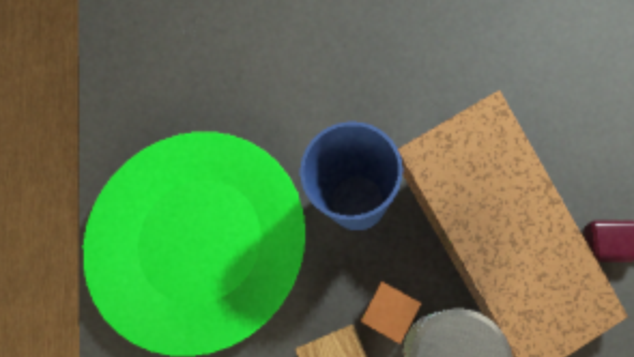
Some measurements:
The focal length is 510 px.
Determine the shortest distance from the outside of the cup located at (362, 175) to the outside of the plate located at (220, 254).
2 cm
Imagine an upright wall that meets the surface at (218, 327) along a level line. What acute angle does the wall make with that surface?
70 deg
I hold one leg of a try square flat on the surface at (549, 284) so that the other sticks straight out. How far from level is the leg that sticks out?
73 deg
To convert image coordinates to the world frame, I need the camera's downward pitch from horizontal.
72 deg
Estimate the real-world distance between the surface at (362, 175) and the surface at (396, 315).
14 cm
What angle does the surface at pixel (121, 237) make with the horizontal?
20 deg
